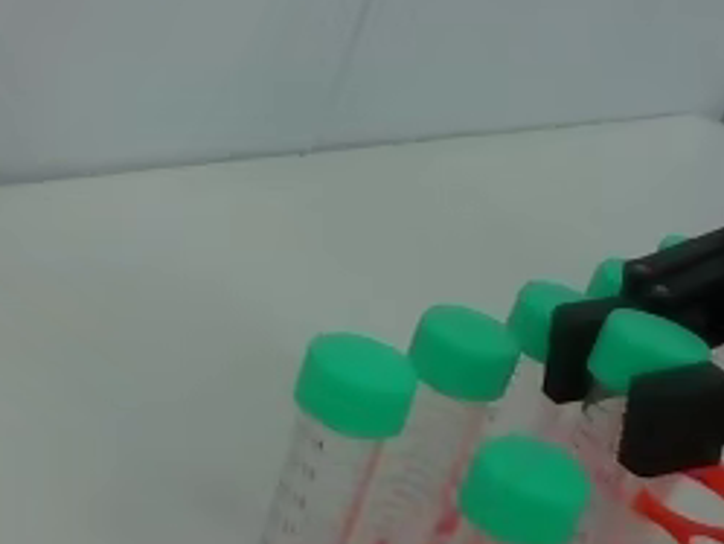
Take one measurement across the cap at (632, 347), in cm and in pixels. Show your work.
Real size ≈ 1.9 cm
Opposite edges: (589, 365), (681, 329)
Apparent size = sqrt((681 - 589)^2 + (365 - 329)^2) = 99 px
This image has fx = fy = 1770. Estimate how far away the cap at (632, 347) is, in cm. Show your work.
Depth = focal length * real size / apparent size = 1770 * 1.9 / 99 = 34.0 cm
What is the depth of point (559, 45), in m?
0.86
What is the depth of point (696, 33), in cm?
96.3
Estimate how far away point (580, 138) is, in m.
0.92
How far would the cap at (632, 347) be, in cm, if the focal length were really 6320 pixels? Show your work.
Depth = focal length * real size / apparent size = 6320 * 1.9 / 99 = 121.3 cm
